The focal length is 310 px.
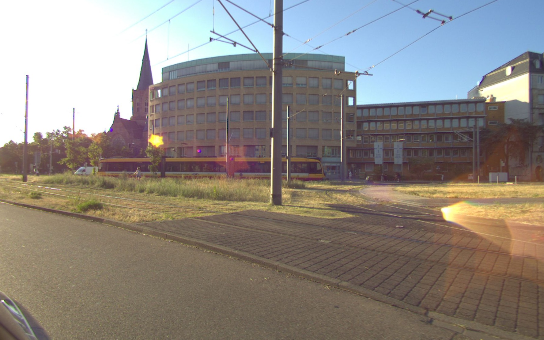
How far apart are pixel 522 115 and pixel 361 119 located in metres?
29.6

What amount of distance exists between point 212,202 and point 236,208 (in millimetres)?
2104

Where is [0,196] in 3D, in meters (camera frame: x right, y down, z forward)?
(-13.54, 1.28, 14.92)

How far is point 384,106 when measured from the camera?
68.1 m

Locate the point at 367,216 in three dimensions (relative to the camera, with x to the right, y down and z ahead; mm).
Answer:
(2933, 1382, 9513)

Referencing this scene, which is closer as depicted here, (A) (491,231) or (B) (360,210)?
(A) (491,231)

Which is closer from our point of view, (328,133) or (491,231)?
(491,231)

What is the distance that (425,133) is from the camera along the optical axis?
65827 millimetres

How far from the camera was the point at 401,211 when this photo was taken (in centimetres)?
1104

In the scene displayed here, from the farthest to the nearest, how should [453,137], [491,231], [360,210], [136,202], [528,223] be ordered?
1. [453,137]
2. [136,202]
3. [360,210]
4. [528,223]
5. [491,231]

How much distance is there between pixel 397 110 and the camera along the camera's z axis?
68642 mm

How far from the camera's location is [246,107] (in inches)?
2505

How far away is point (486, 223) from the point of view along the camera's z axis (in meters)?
8.63

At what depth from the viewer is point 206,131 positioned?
216 feet

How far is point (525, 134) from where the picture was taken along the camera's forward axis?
5537cm

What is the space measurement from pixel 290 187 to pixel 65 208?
1704 cm

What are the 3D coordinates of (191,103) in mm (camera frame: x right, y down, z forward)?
(-17970, -14424, 67467)

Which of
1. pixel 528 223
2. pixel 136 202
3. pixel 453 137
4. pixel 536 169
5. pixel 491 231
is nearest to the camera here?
pixel 491 231

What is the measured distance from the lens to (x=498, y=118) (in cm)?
6409

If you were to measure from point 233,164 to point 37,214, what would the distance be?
110ft

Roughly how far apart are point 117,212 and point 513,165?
7440 centimetres

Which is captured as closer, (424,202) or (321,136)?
(424,202)

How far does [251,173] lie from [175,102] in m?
36.5
